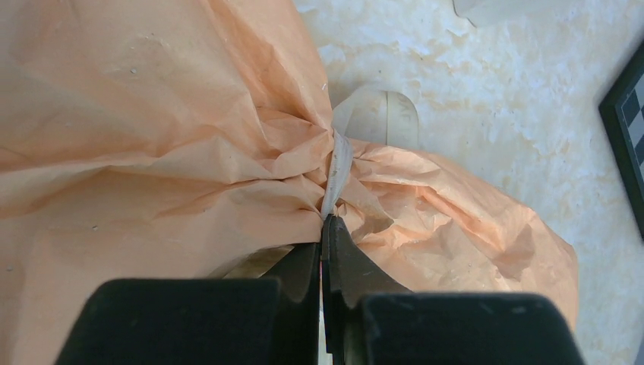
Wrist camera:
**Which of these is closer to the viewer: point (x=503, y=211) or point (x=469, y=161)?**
Point (x=503, y=211) sits closer.

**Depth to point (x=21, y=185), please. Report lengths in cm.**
12.3 cm from the camera.

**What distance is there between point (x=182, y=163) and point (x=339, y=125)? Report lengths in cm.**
I get 13.2 cm.

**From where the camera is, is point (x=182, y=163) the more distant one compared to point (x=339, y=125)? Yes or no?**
no

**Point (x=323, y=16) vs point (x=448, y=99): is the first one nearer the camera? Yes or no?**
yes

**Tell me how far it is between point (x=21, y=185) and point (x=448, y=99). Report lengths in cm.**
Straight line: 28.8 cm.

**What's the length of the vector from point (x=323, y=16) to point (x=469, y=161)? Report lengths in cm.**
Estimated: 19.0 cm.

